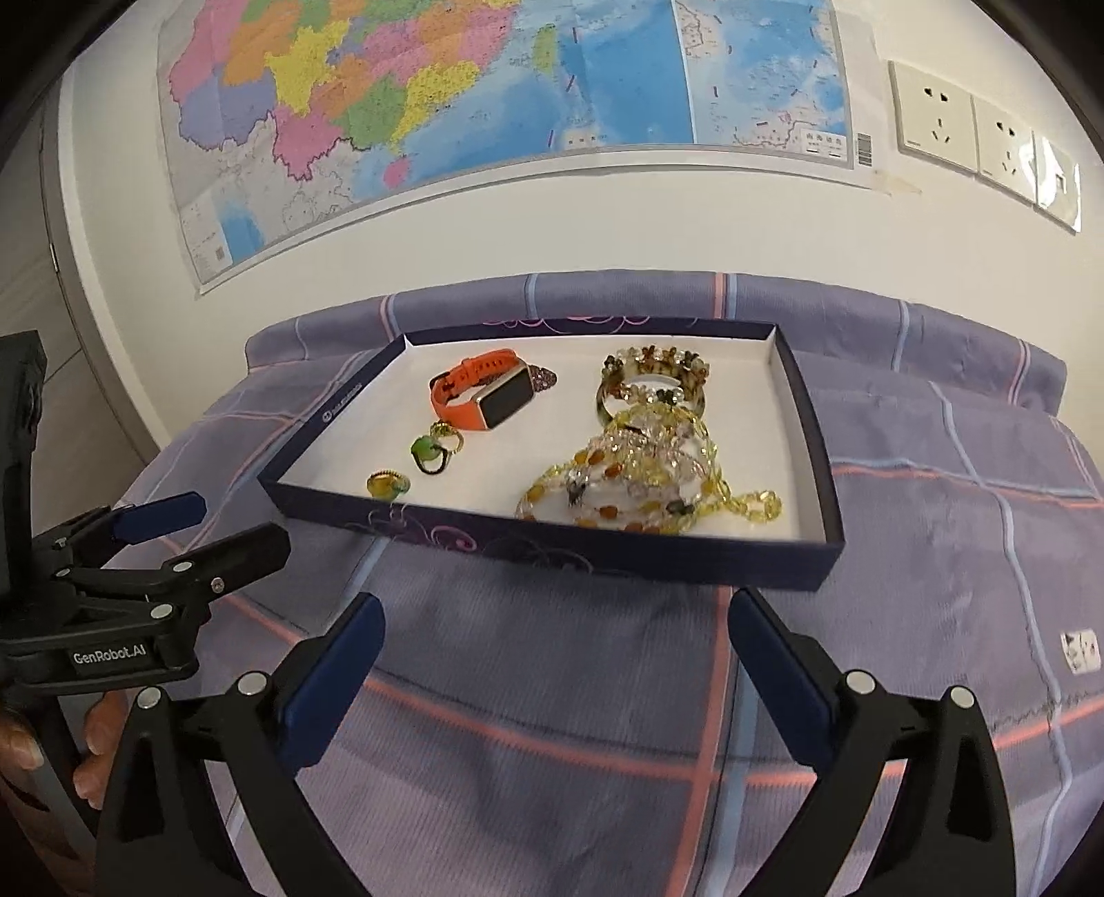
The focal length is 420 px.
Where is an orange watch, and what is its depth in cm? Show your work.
Position in the image: (504, 378)
Opposite edges: (439, 417), (526, 364)
Apparent span = sqrt((526 - 439)^2 + (417 - 364)^2) = 102 px
True span ≈ 6.2 cm
Distance from the camera = focal length * true span / apparent span = 420 * 6.2 / 102 = 25.5 cm
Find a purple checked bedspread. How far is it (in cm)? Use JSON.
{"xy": [546, 733], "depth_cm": 12.3}
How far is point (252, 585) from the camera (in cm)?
18.7
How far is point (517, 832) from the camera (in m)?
0.10
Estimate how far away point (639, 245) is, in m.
0.32
